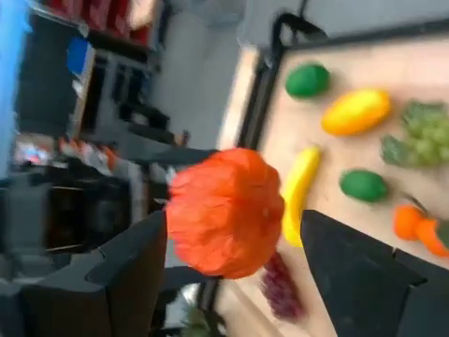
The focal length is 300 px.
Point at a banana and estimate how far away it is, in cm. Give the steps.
Position in the image: (303, 169)
Edges: (287, 241), (307, 148)
Apparent span = sqrt((307 - 287)^2 + (241 - 148)^2) = 95 px
True span ≈ 17.2 cm
Depth = focal length * true span / apparent span = 300 * 17.2 / 95 = 54.3 cm
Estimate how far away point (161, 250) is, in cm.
9.4
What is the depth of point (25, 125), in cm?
406.2
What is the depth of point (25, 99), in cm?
400.1
